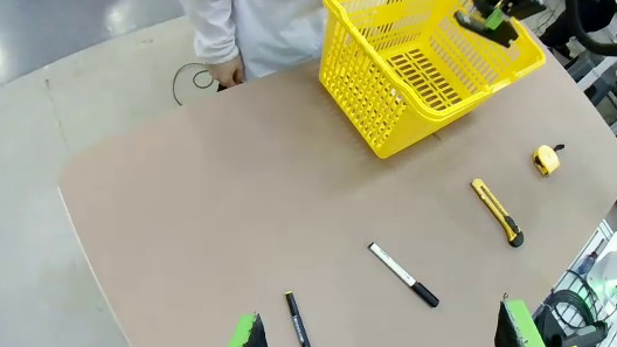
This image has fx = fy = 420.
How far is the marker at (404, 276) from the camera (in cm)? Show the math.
True size ≈ 13.9 cm
Edge pixels: (369, 245), (437, 305)
Size in pixels = √((437 - 369)² + (305 - 245)²) = 91 px
Depth = focal length × true size / size in pixels = 420 × 13.9 / 91 = 64.2 cm
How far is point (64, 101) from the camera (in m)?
1.434
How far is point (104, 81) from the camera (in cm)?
152.9
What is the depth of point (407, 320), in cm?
59.1
